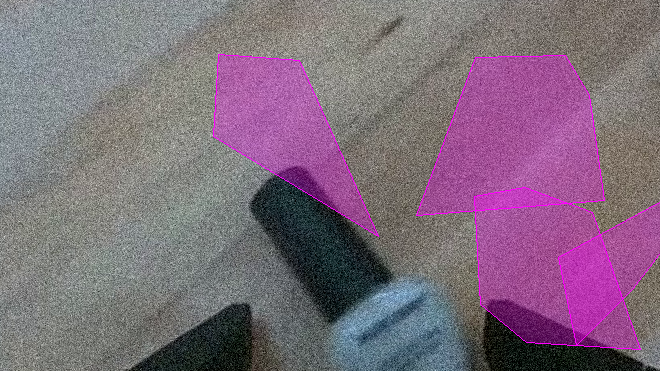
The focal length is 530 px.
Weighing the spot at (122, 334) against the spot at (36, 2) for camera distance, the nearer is the spot at (122, 334).
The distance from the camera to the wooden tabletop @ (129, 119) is 13.6cm.
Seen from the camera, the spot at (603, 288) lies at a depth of 11.4cm.
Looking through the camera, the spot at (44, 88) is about 14.1cm away.
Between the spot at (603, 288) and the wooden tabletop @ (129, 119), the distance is 12.0cm.
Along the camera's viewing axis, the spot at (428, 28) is 14.3cm out.
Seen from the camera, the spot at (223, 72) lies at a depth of 14.0cm.
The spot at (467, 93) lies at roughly 13.5cm from the camera.
